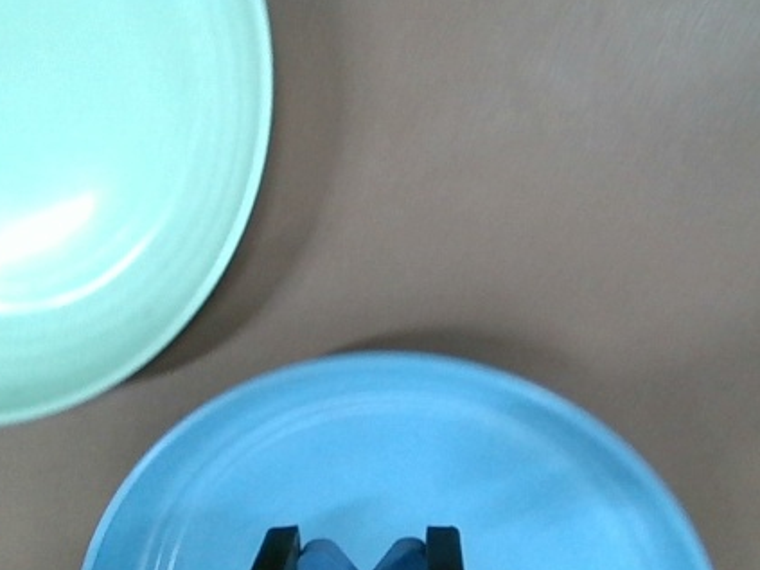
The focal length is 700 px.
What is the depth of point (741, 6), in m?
0.203
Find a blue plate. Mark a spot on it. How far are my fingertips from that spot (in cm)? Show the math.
Where the fingertips would meet: at (362, 561), depth ≈ 16.4 cm
Blue plate: at (354, 448), depth ≈ 21.7 cm
Ahead = object depth - fingertip depth = 21.7 - 16.4 = 5.3 cm
Right of the fingertips ≈ -0.6 cm
Down from the fingertips ≈ -1.6 cm
Straight-line distance = √(ahead² + right² + down²) = √(5.3² + (-0.6)² + (-1.6)²) = 5.6 cm
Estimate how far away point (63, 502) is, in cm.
23.9
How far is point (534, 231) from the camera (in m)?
0.216
